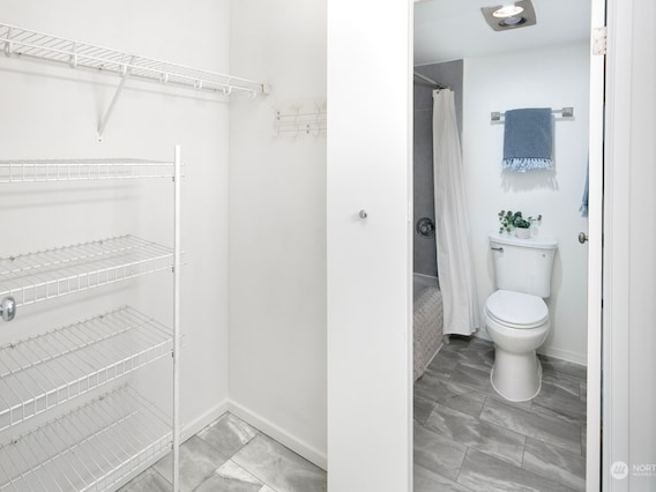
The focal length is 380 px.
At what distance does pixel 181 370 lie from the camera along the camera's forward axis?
1.94 meters

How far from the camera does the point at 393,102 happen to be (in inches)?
52.2

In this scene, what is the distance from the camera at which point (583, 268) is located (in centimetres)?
251

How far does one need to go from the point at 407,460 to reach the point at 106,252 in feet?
4.71

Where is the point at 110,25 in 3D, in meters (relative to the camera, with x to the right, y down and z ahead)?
(-0.89, -0.90, 1.56)

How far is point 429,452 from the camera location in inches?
73.1

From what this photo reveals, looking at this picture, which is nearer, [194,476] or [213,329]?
[194,476]

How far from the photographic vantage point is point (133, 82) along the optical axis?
166cm

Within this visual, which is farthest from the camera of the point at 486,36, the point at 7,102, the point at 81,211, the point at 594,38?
the point at 486,36

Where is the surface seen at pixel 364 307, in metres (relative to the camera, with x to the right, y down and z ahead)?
(0.14, 0.23, 1.43)

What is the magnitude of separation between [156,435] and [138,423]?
0.11 metres

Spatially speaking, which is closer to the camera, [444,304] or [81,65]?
[81,65]

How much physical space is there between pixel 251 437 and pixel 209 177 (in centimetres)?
140

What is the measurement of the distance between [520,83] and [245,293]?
228 cm

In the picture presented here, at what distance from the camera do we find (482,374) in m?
2.45

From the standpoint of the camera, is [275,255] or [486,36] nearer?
[275,255]

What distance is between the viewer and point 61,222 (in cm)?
147

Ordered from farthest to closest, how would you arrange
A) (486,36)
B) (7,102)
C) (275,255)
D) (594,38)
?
(486,36) → (275,255) → (7,102) → (594,38)

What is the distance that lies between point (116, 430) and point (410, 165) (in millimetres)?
1692

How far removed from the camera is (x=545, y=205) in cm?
259

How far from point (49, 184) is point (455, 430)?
2.18 m

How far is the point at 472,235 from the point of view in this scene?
9.32ft

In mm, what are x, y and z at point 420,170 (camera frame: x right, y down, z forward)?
(639, -520, 2596)
